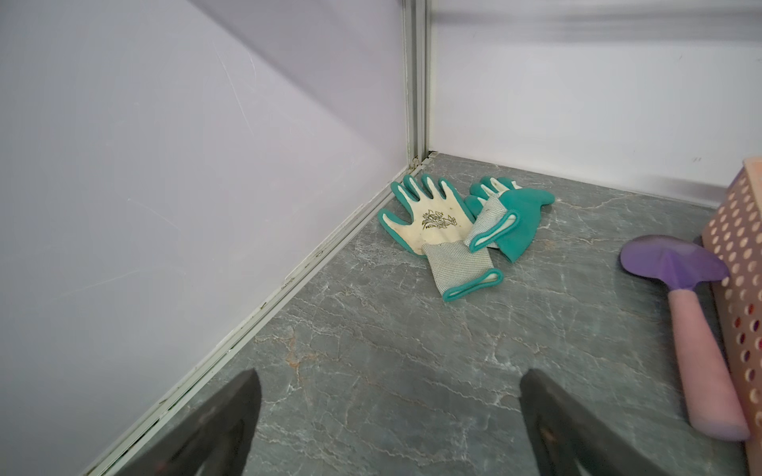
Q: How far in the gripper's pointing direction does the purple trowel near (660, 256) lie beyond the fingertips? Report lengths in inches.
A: about 6.4 in
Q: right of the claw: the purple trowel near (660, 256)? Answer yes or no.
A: yes
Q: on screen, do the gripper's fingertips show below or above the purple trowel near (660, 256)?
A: below
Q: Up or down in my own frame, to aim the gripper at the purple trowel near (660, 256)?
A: down
